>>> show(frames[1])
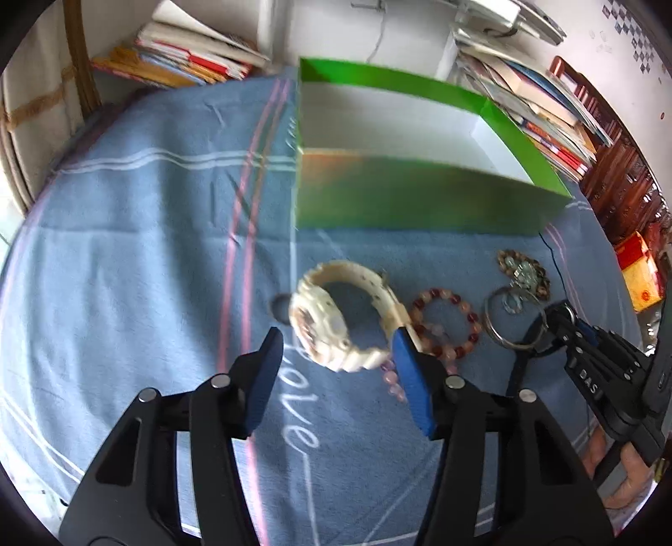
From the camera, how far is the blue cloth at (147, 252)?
0.162 meters

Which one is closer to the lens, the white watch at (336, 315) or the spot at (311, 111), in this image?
The white watch at (336, 315)

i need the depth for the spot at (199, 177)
0.207 meters

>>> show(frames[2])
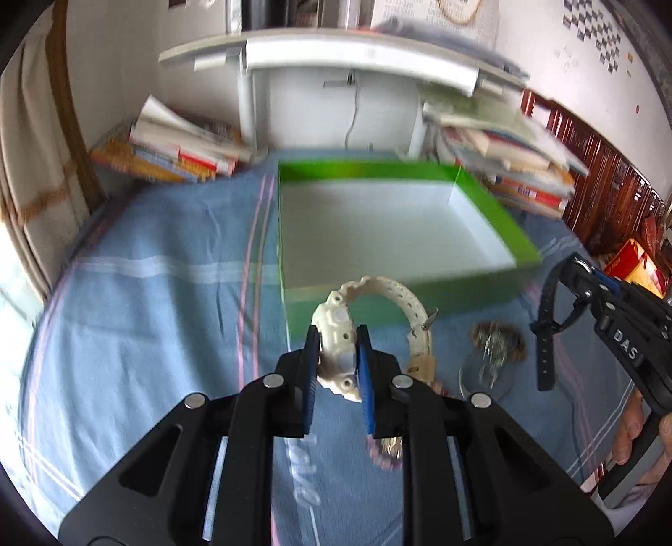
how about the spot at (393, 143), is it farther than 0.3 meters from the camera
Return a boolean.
True

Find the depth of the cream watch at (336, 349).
0.105 meters

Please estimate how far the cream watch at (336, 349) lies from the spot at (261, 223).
0.265 meters

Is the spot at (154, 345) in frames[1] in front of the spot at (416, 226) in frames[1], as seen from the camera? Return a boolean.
True

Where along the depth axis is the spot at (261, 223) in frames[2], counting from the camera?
0.332 meters

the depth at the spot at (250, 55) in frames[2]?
0.172 meters

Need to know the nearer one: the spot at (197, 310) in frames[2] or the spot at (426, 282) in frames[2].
The spot at (426, 282) in frames[2]

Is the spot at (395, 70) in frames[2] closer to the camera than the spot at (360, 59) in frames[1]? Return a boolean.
True

